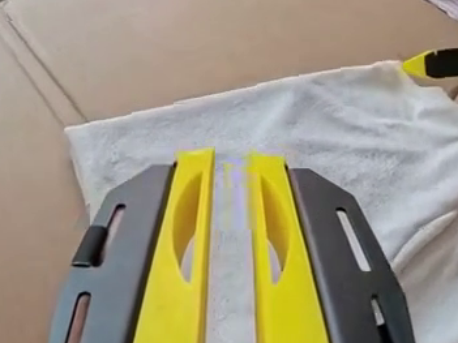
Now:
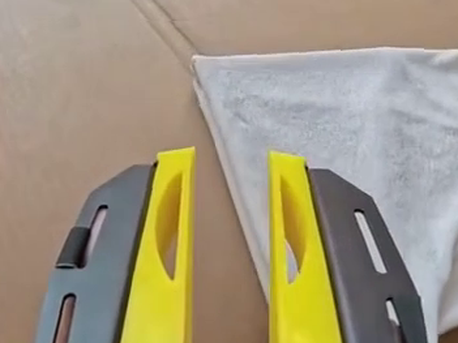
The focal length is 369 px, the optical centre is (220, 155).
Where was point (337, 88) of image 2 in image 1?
[225, 128]
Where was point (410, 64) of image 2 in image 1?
[317, 89]
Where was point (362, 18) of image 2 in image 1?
[269, 51]
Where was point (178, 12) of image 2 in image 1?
[68, 75]
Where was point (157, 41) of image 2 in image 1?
[43, 107]
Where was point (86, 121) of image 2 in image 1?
out of view
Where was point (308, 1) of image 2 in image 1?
[209, 43]
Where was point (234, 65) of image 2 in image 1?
[111, 122]
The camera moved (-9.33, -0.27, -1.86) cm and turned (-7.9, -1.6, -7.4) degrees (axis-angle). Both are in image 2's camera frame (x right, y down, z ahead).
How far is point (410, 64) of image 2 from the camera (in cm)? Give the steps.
Same point in image 1: (317, 89)
Lens distortion: too large to triangulate
Depth ~ 39.2 cm
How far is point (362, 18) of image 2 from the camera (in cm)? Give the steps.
Same point in image 1: (269, 51)
Lens distortion: too large to triangulate
Depth ~ 45.6 cm
